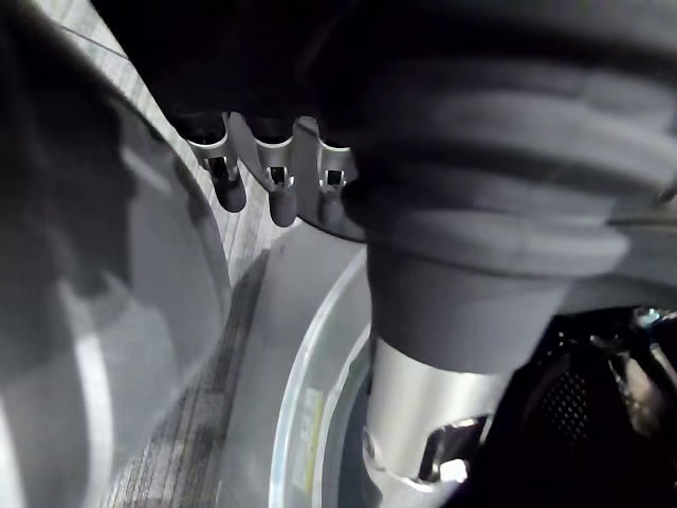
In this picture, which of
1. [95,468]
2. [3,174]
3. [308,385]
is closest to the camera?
[3,174]

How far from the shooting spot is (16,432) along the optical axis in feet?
0.30

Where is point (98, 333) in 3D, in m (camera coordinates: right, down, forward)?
(-0.092, 0.026, 0.119)

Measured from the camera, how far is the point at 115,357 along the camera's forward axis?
0.12 meters

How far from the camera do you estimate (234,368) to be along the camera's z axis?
52.0 centimetres

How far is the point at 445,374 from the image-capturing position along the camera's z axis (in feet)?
0.24

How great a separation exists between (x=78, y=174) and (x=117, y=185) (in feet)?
0.05

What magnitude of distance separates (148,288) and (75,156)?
0.06m

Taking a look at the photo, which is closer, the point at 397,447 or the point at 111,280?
the point at 397,447

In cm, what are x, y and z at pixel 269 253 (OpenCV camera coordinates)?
(-14.3, -2.0, 59.2)

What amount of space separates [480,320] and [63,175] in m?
0.14

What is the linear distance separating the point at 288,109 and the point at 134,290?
10.1cm

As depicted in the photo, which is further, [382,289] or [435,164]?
[382,289]

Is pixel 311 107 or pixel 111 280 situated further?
pixel 111 280

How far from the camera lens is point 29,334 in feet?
0.32

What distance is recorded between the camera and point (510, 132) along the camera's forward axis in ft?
0.15

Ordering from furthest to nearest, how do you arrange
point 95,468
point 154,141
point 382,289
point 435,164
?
point 154,141 → point 95,468 → point 382,289 → point 435,164

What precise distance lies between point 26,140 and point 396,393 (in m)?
0.14

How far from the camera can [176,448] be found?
0.46m

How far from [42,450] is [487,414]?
13.5 centimetres

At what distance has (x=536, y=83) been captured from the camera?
0.137ft

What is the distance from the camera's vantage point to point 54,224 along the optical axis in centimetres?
10.9

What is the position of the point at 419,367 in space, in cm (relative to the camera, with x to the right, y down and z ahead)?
(1.7, 2.5, 7.6)
